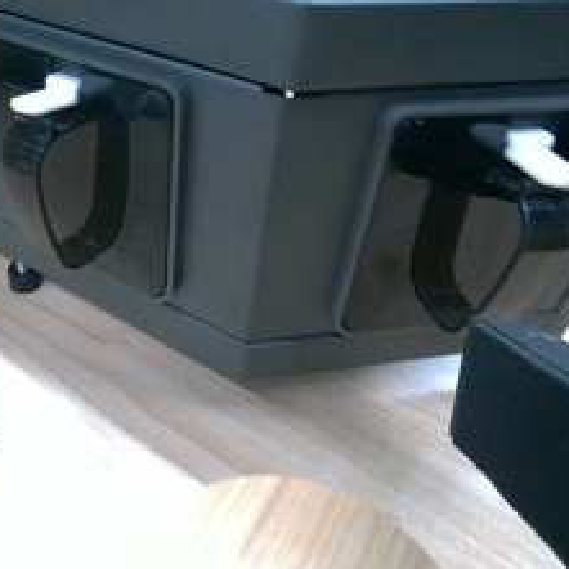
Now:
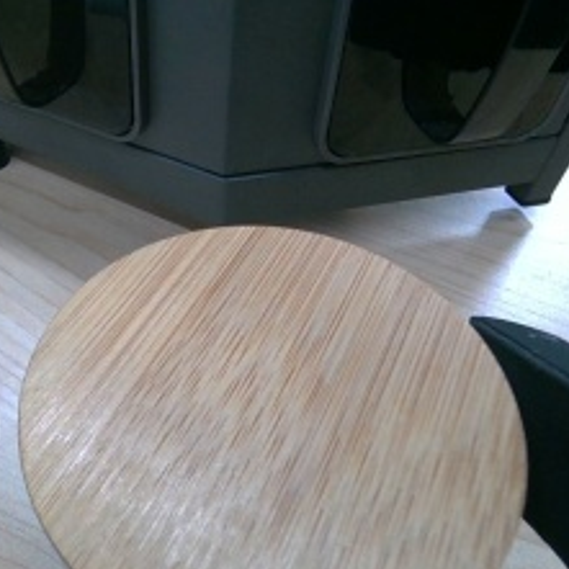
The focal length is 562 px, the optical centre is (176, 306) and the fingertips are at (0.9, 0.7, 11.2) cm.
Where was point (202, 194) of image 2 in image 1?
[225, 353]
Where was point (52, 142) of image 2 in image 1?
[87, 285]
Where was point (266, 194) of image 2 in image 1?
[282, 358]
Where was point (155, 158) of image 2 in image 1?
[185, 318]
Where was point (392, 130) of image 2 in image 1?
[401, 311]
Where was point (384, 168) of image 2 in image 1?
[392, 336]
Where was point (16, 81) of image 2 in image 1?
[57, 239]
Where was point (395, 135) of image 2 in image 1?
[403, 316]
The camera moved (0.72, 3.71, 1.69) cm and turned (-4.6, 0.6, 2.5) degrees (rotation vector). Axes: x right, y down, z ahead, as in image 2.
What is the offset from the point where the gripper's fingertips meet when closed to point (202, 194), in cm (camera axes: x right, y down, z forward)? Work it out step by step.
In image 1: (225, 353)
Lens distortion: small
Without the rotation = (225, 353) rotated by (4.6, -0.6, -2.5) degrees = (220, 306)
Shift in y = 306 - 194 = 112 px
Pixels from centre = 306 - 306 = 0 px
Depth = (focal length × move down - pixels from centre × move ahead) / shift = (562 × 3.71 - 0 × 1.69) / 112 = (2085.02 - 0) / 112 = 2085.02 / 112 = 18.6 cm
Right of the camera = (x - centre x) × depth / focal length = (202 - 176) × 18.6 / 562 = 0.9 cm
Down from the camera = (y - centre y) × depth / focal length = (194 - 306) × 18.6 / 562 = -3.7 cm
From the fingertips = (right, down, depth) - fingertips = (0.9, -3.7, 18.6) - (0.9, 0.7, 11.2) = (0.0, -4.4, 7.4) cm
Is that point where the fingertips would close? no
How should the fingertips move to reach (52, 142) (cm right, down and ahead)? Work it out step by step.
In image 1: (87, 285)
Lens distortion: small
Without the rotation = (87, 285) rotated by (4.6, -0.6, -2.5) degrees = (79, 244)
Shift in y = 244 - 142 = 102 px
Pixels from centre = 244 - 306 = -62 px
Depth = (focal length × move down - pixels from centre × move ahead) / shift = (562 × 3.71 - (-62) × 1.69) / 102 = (2085.02 - (-104.78)) / 102 = 2189.8 / 102 = 21.5 cm
Right of the camera = (x - centre x) × depth / focal length = (52 - 176) × 21.5 / 562 = -4.7 cm
Down from the camera = (y - centre y) × depth / focal length = (142 - 306) × 21.5 / 562 = -6.3 cm
From the fingertips = (right, down, depth) - fingertips = (-4.7, -6.3, 21.5) - (0.9, 0.7, 11.2) = (-5.6, -7.0, 10.3) cm
Is that point where the fingertips would close? no
